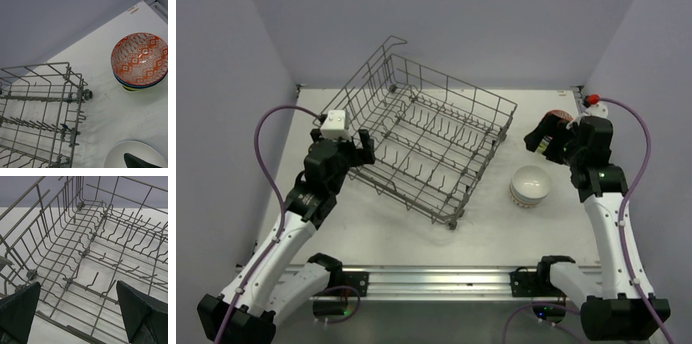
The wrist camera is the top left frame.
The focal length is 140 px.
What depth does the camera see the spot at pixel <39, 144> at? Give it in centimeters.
Somewhere near 43.5 centimeters.
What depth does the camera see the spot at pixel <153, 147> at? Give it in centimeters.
Somewhere near 33.2 centimeters.
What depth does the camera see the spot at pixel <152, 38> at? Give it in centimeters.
Somewhere near 26.8 centimeters.
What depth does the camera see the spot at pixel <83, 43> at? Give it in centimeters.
Somewhere near 44.5 centimeters.
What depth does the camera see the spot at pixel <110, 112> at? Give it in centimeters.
Somewhere near 38.4 centimeters.
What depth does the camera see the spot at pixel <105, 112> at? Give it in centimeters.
Somewhere near 38.8 centimeters.
